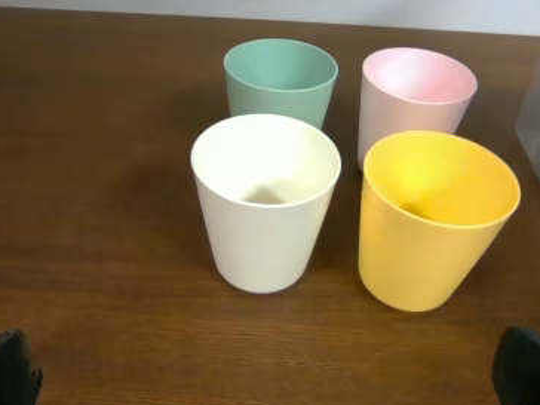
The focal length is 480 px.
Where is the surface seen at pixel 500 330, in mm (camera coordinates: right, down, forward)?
(133, 73, 278)

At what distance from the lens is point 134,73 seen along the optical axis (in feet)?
1.581

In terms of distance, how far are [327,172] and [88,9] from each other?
480 mm

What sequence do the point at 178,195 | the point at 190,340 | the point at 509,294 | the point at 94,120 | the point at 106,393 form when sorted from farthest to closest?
the point at 94,120, the point at 178,195, the point at 509,294, the point at 190,340, the point at 106,393

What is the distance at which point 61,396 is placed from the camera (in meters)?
0.241

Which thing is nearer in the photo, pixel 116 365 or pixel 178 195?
pixel 116 365

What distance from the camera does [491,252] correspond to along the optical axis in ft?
1.055

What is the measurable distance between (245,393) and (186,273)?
0.280ft

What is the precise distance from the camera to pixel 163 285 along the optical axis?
0.293 meters

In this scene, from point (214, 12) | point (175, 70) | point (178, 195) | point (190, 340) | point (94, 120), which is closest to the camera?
point (190, 340)

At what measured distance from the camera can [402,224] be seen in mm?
230

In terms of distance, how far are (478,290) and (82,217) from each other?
0.866 feet

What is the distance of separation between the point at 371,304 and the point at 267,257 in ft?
0.245

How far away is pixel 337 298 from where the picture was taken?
0.291m

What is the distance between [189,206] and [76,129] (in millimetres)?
141

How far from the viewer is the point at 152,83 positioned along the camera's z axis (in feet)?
1.536

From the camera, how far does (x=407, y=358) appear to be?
26.4 centimetres

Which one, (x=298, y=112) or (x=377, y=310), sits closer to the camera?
(x=377, y=310)

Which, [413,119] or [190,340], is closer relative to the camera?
[190,340]

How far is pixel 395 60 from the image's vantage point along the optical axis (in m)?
0.349

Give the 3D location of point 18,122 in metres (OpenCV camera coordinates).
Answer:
(-0.218, -0.069, 0.413)

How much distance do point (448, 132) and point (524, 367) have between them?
26.4cm

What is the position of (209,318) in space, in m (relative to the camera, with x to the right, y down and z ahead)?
(-0.034, 0.066, 0.278)
